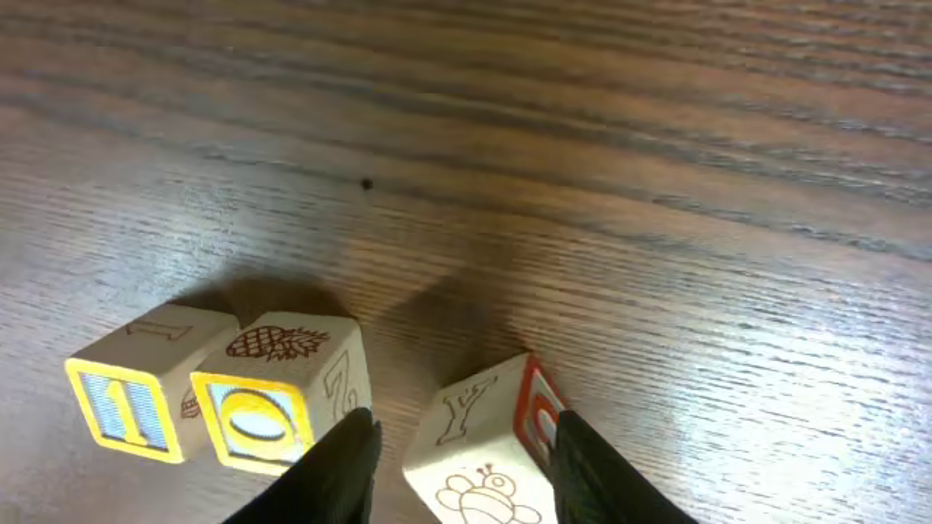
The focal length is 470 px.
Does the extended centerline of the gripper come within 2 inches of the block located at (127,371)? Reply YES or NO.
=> NO
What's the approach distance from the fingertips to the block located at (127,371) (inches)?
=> I'd say 1.0 inches.
